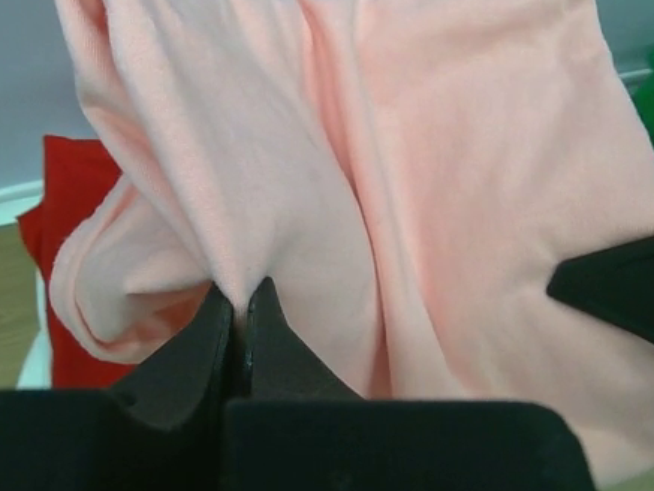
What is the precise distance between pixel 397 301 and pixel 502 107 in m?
0.080

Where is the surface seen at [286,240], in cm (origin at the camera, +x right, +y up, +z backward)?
(-1.0, 0.1, -14.7)

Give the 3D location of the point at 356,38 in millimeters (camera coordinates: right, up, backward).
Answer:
(10, 70, -197)

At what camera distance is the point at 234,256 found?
5.16 inches

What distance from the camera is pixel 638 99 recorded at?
532 millimetres

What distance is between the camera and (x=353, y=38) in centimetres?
19.6

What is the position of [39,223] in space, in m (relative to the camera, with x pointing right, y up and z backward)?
(-0.168, 0.012, -0.328)

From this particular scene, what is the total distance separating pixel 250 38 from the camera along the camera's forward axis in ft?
0.538

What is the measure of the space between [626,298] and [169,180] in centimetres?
14.3

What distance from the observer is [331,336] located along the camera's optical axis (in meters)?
0.164

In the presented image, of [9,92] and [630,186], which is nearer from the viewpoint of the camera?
[630,186]

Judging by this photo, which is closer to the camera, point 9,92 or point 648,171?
point 648,171

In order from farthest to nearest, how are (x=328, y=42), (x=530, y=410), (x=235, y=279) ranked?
(x=328, y=42)
(x=235, y=279)
(x=530, y=410)

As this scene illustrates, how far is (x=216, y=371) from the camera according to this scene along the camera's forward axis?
0.281 ft

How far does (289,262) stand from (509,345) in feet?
0.276

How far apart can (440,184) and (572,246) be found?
45 mm

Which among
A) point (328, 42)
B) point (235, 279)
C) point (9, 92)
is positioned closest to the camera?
point (235, 279)

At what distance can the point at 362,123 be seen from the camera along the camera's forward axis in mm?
186

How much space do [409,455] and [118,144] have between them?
0.396 ft

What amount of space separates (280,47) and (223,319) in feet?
0.315

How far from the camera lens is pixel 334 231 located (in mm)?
160

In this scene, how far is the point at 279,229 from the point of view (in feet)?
0.473

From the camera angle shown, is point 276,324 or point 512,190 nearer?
point 276,324
